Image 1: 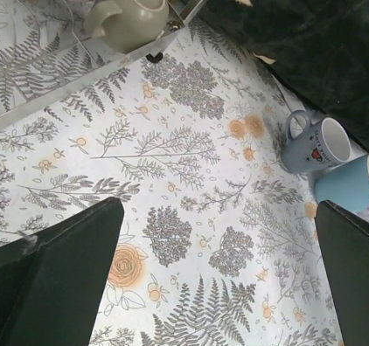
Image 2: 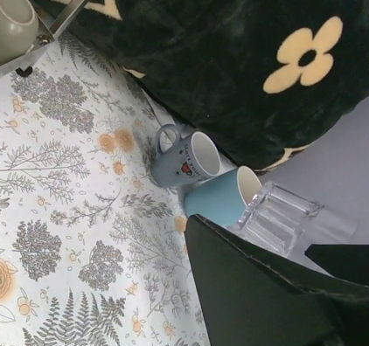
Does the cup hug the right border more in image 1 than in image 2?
Yes

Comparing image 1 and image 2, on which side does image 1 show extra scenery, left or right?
Left

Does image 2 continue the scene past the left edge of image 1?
No

